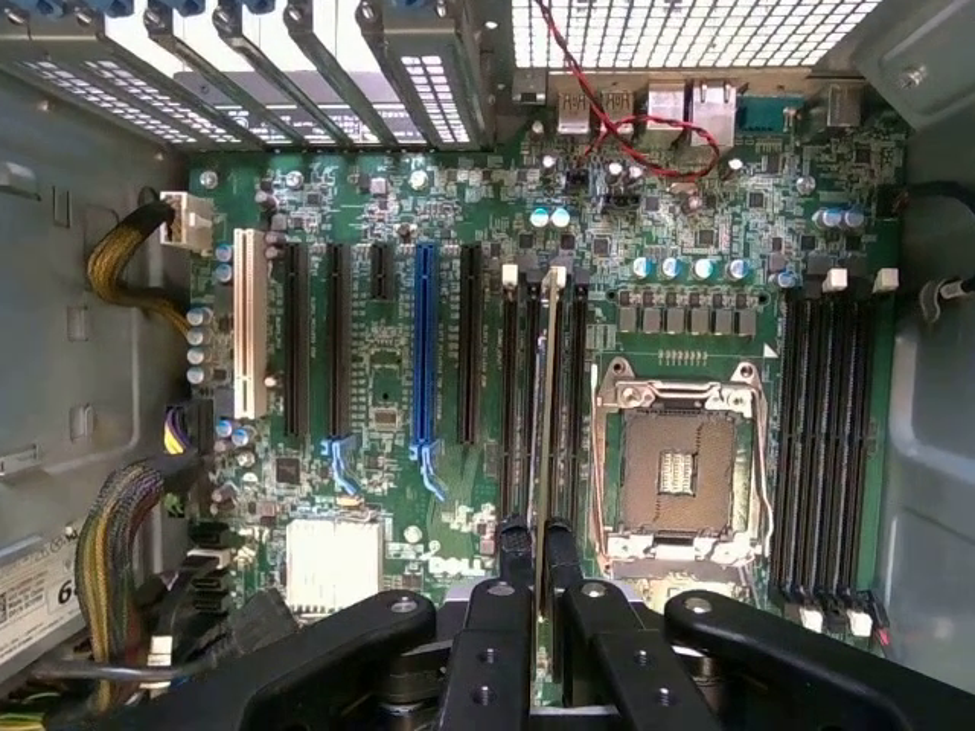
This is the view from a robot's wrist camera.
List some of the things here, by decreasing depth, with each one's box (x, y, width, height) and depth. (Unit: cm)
1. green motherboard: [190, 114, 716, 506], 28.0 cm
2. multicolored cable bundle: [163, 407, 27, 48], 25.3 cm
3. multicolored cable bundle: [87, 201, 102, 134], 21.6 cm
4. multicolored cable bundle: [75, 463, 90, 248], 21.2 cm

